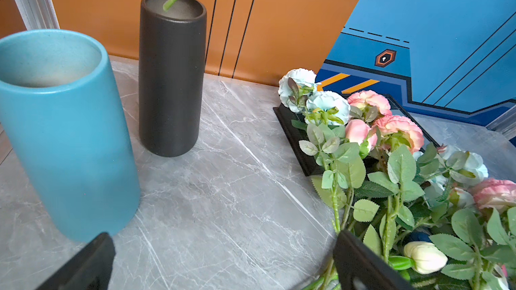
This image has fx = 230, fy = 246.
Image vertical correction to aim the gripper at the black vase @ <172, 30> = Up.
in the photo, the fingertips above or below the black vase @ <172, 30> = Below.
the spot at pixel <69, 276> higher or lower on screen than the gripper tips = Lower.
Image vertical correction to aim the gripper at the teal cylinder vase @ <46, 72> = Up.
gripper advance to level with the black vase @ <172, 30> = 18.0 centimetres.
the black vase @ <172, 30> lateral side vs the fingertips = Left.
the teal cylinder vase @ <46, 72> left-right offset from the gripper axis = Left 14.1 centimetres.
